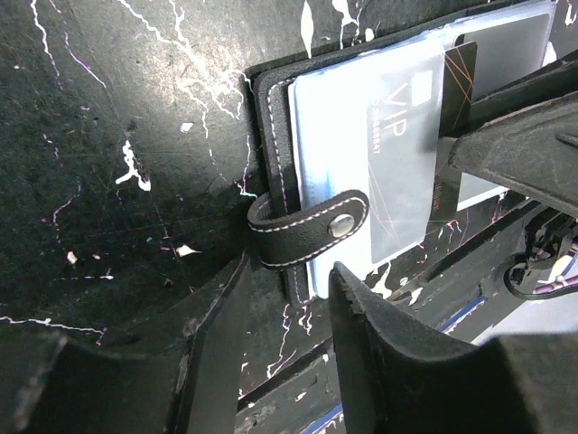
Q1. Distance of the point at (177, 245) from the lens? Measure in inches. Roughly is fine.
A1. Close to 5 inches.

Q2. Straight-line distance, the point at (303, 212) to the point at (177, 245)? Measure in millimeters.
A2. 44 millimeters or so.

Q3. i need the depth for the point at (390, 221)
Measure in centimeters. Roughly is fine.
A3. The camera is 17 centimeters from the point at (390, 221).

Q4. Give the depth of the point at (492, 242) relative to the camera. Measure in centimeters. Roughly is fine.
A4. It's 28 centimeters away.

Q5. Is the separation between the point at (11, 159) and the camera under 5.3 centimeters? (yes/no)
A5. no

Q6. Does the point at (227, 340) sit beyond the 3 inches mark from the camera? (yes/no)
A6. yes

